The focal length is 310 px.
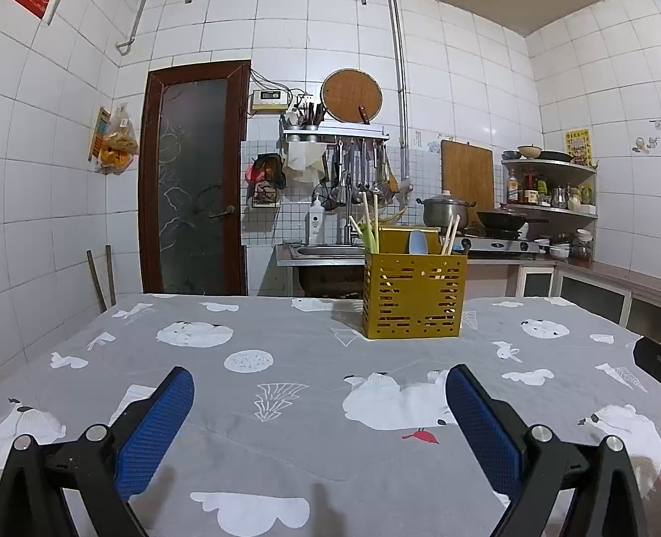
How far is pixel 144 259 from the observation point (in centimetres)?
158.7

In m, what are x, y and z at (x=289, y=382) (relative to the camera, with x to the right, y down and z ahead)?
(-0.044, 0.125, 0.318)

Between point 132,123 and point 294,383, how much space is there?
186.6 centimetres

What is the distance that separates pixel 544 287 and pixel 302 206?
1459 mm

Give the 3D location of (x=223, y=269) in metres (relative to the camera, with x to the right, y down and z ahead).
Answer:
(-0.615, 0.003, 1.694)

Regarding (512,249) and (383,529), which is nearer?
(383,529)

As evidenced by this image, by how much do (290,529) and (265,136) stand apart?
1.746m

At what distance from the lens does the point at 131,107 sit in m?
1.392

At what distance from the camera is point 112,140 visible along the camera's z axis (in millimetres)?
1279

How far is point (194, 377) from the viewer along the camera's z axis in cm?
30.7

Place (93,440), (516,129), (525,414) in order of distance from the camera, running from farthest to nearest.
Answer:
1. (516,129)
2. (525,414)
3. (93,440)

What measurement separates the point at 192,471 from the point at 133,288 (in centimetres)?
179.3

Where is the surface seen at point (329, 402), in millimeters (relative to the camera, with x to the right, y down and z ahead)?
(-1, 132, 282)

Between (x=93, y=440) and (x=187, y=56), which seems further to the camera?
(x=187, y=56)

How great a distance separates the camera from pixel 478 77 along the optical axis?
69.29 inches

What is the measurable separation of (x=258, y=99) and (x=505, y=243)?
154.6cm

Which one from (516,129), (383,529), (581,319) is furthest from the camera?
(516,129)

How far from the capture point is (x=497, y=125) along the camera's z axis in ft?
6.044

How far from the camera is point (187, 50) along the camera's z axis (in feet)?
4.573

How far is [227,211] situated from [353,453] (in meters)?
1.609

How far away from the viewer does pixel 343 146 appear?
1.623m

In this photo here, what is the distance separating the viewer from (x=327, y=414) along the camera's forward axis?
0.264 m

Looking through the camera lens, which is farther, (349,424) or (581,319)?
(581,319)
